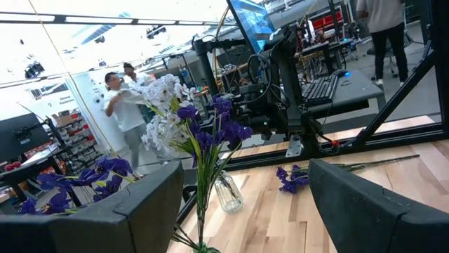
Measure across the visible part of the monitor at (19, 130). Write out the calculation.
Actual span ≈ 40.3 cm
Opposite edges: (16, 117), (25, 152)
Span in the image = √((25 − 16)² + (152 − 117)²) = 36 px
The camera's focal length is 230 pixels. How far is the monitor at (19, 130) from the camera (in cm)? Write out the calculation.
Distance = focal length × actual span / span in the image = 230 × 40.3 / 36 = 257.5 cm
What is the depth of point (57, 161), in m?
2.89
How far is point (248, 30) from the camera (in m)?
1.03
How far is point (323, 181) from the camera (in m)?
0.09
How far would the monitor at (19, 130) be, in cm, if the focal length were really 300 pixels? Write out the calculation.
Distance = focal length × actual span / span in the image = 300 × 40.3 / 36 = 335.8 cm
